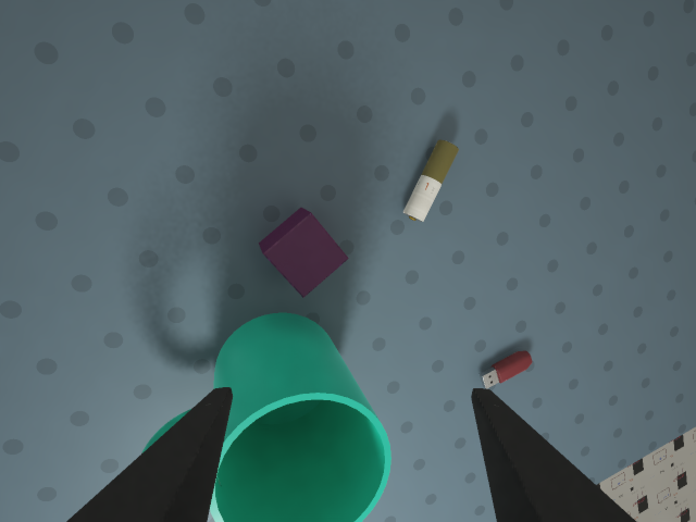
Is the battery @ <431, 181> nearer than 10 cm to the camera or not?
no
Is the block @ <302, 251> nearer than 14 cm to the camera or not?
no
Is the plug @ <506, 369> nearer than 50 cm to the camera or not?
yes
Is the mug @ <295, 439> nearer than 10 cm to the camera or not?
no
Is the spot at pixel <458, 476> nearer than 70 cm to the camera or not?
yes
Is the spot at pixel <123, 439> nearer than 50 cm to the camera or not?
yes
